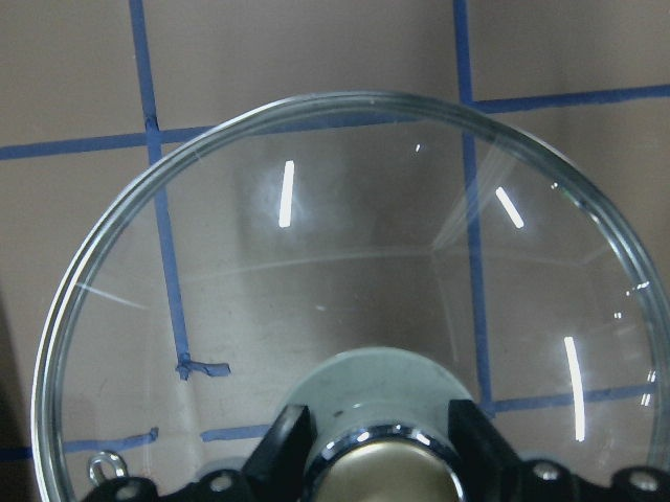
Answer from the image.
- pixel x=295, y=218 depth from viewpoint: 36.7 cm.
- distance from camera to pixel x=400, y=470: 12.2 cm.
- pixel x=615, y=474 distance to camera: 10.4 cm.
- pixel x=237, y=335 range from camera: 37.7 cm.
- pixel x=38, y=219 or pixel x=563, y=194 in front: Pixel x=563, y=194.
